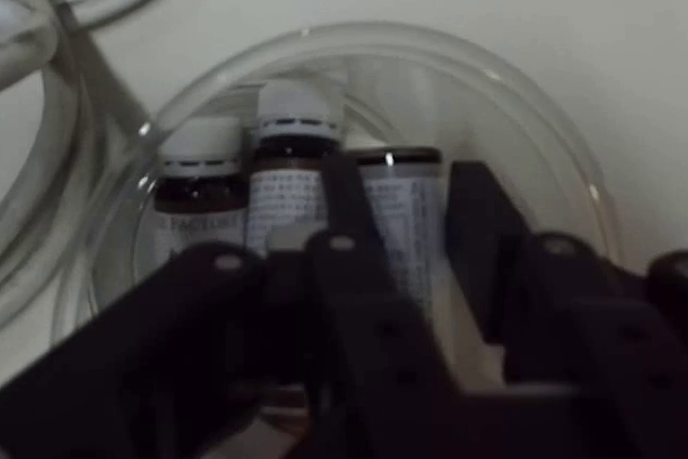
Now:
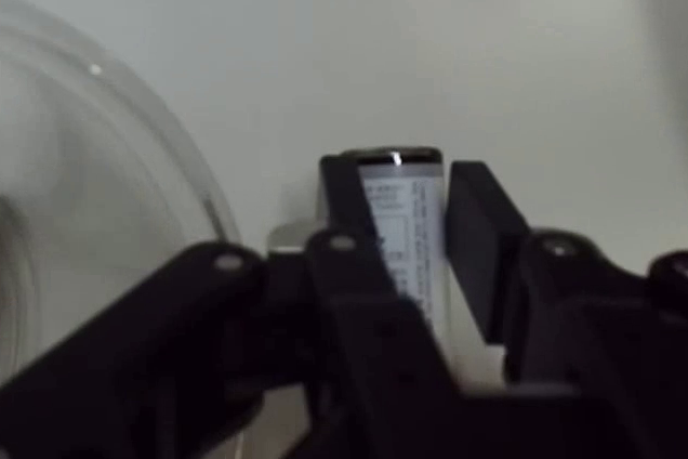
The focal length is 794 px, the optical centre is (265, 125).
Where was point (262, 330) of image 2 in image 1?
on the gripper
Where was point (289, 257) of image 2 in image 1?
on the gripper
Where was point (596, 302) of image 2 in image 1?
on the gripper
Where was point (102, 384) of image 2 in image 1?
on the gripper
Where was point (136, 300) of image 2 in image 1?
on the gripper
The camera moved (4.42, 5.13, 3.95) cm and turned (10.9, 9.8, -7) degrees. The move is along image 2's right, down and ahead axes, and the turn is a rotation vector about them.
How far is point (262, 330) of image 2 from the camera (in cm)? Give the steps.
Match in image 1: it moves with the camera, so can't triangulate
Depth ≈ 11.9 cm
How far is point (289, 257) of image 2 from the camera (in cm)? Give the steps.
Match in image 1: it moves with the camera, so can't triangulate
Depth ≈ 13.2 cm
